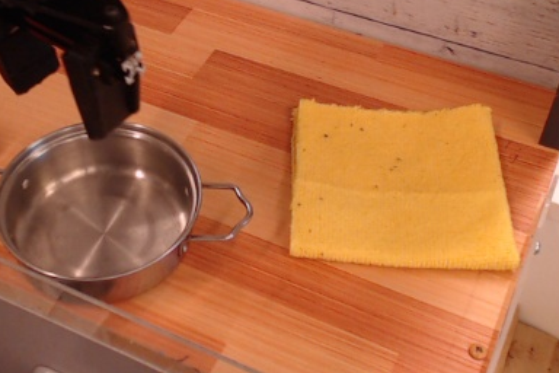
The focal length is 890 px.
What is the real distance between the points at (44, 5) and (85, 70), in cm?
2.9
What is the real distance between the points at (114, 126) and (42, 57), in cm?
5.9
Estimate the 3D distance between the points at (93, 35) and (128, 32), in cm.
1.7
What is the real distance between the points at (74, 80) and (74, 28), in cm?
2.1
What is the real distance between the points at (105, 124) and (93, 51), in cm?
3.8
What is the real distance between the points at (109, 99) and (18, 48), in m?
0.06
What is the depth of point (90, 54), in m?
0.33
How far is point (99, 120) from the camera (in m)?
0.36
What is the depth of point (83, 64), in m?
0.33
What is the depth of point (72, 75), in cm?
34.6
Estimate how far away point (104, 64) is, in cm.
34.1
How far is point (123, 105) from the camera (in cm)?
37.2
